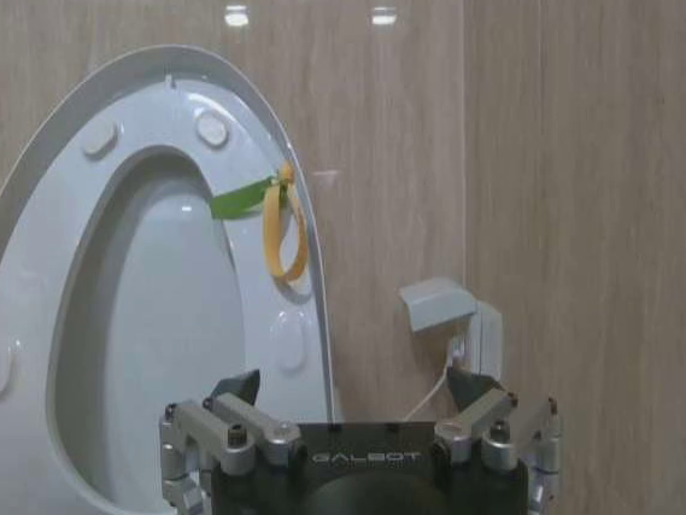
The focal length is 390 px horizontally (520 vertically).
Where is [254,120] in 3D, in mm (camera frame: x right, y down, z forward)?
(-105, -122, 456)

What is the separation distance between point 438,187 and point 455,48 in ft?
0.634

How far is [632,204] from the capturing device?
37.1 cm

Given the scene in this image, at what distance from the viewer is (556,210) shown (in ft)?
1.603

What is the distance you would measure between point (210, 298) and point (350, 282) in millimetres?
282

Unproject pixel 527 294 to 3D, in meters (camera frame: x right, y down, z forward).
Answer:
(0.263, 0.040, 0.552)

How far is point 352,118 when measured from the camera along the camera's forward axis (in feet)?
2.273

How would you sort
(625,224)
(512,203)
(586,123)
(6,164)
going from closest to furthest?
(625,224) → (586,123) → (512,203) → (6,164)

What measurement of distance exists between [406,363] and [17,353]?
21.32 inches

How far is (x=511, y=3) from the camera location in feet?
1.952

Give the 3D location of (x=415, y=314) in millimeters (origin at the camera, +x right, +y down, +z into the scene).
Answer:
(108, 64, 581)

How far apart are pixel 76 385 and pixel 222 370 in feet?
0.522

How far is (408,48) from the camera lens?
0.700 meters

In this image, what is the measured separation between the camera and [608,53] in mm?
400

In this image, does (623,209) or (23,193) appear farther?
(23,193)

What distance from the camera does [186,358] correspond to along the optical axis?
0.457m

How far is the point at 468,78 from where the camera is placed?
0.704 meters

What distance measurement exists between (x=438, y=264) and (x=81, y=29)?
2.342 ft

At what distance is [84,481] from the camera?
38.8cm

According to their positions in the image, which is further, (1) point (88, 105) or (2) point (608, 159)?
(1) point (88, 105)

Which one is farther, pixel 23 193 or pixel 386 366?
pixel 386 366

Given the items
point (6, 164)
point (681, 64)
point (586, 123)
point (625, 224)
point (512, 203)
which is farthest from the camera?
point (6, 164)

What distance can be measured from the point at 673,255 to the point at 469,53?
0.470m
